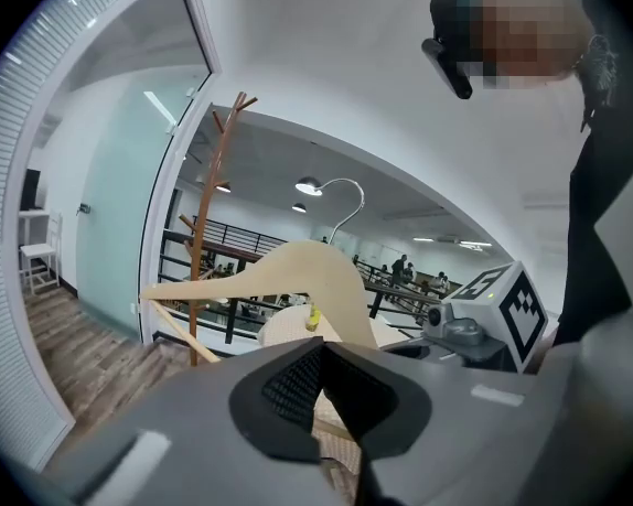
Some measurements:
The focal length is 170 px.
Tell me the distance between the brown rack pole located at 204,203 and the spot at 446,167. 2.46 metres
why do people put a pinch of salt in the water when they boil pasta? it seasons the pasta as it cooks so it doesn't taste bland.
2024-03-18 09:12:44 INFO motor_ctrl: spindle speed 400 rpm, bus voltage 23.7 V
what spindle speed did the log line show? the log line shows a spindle speed of 400 rpm.
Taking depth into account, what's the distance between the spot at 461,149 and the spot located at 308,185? 2.55 metres
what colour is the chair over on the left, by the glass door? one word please white
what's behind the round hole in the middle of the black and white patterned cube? there's no hole, just printed square patterns
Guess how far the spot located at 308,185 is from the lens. 2.98 metres
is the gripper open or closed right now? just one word closed
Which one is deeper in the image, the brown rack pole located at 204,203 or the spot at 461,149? the spot at 461,149
